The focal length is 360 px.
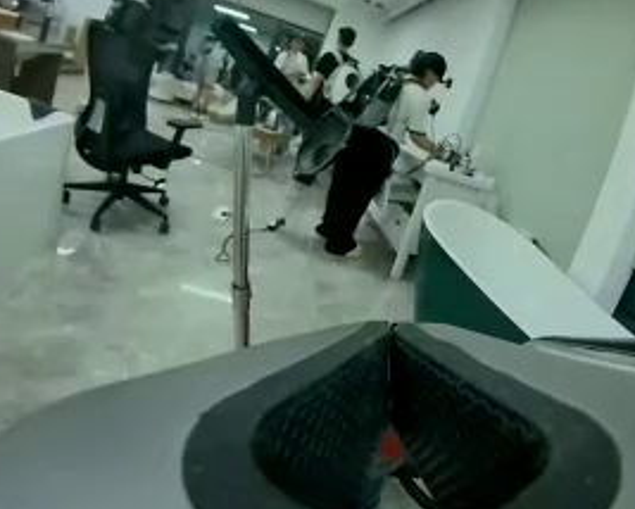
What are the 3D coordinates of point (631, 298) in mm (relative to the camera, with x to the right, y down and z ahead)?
(1570, 336, 1479)

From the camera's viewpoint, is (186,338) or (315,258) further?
(315,258)

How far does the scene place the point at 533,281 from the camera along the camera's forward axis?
151.8 cm

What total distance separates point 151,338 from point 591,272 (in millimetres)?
1841

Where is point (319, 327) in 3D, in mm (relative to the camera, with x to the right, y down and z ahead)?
(8, 337, 1730)

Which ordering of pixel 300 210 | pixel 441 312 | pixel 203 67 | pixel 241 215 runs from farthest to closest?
pixel 203 67 → pixel 300 210 → pixel 441 312 → pixel 241 215

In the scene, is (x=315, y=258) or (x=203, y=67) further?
(x=203, y=67)

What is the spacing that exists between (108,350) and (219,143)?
3397 mm

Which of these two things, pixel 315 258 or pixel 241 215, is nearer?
pixel 241 215

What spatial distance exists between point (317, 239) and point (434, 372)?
253.6 cm

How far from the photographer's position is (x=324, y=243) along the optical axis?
258.3 cm

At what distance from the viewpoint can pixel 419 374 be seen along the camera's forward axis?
0.305ft

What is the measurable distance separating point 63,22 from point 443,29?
5.181 meters

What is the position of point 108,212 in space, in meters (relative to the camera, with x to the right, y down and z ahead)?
(-1.195, -0.182, 1.984)

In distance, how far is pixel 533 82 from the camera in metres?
2.043

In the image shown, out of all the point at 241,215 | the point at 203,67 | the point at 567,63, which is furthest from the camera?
the point at 203,67

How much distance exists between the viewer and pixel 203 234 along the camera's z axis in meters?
2.161

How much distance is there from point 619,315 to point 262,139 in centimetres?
341.2

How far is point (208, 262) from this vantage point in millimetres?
1920

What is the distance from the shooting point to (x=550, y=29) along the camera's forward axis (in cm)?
187.1

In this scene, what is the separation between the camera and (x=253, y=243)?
2258 millimetres

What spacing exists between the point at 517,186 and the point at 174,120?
2.170 m

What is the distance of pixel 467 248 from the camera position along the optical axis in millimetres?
1682
